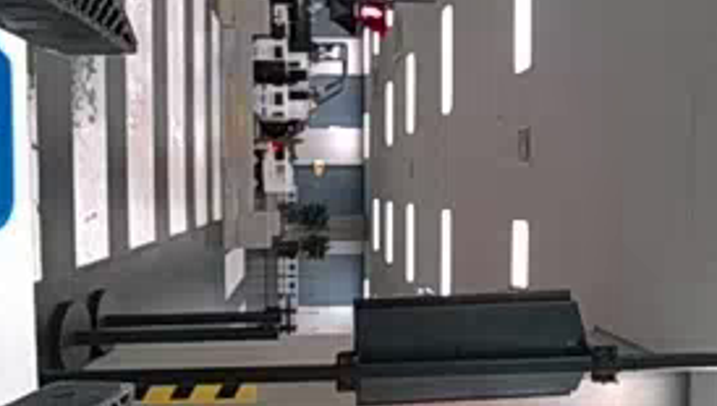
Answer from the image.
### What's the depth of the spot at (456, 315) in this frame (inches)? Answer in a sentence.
The distance from the camera to the spot at (456, 315) is 68.7 in.

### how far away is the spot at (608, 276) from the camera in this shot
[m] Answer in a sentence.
From the viewpoint of this photo, the spot at (608, 276) is 3.134 m away.

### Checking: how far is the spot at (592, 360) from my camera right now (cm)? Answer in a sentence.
The distance between the lens and the spot at (592, 360) is 165.4 cm.

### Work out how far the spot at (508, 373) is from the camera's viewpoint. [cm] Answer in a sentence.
Looking through the camera, the spot at (508, 373) is about 163.9 cm away.

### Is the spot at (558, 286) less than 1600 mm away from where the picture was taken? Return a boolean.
false

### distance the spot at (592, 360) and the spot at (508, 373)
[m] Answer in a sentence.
The distance from the spot at (592, 360) to the spot at (508, 373) is 0.249 m.

